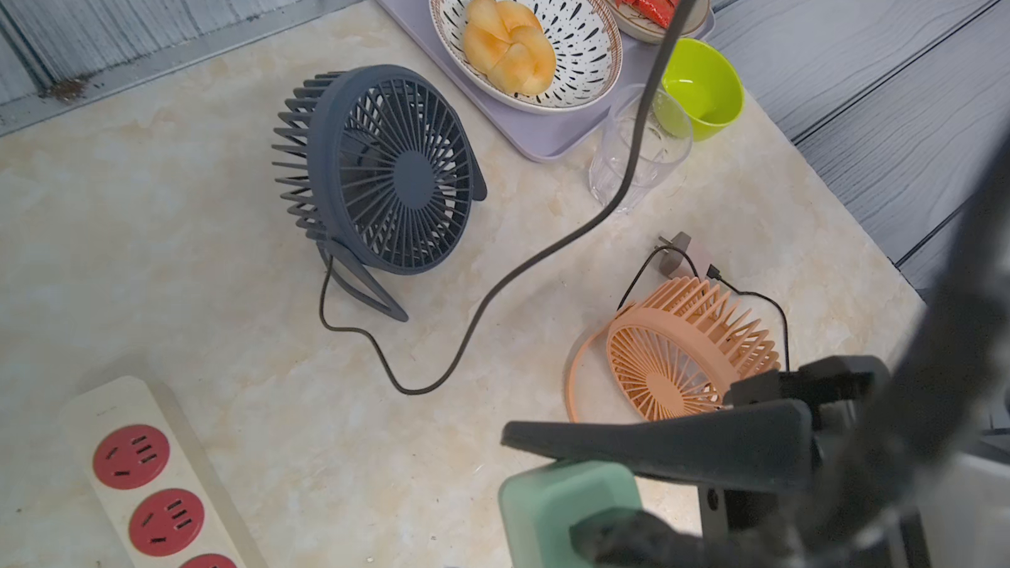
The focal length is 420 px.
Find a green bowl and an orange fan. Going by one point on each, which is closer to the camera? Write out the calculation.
Green bowl: pixel (701, 79), depth ≈ 51.3 cm
Orange fan: pixel (680, 349), depth ≈ 28.9 cm
Compare the depths: 28.9 < 51.3
Closer to the camera: orange fan
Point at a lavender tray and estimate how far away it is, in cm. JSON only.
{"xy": [542, 137], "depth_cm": 44.0}
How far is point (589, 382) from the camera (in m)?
0.398
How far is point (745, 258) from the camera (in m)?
0.500
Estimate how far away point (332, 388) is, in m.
0.331
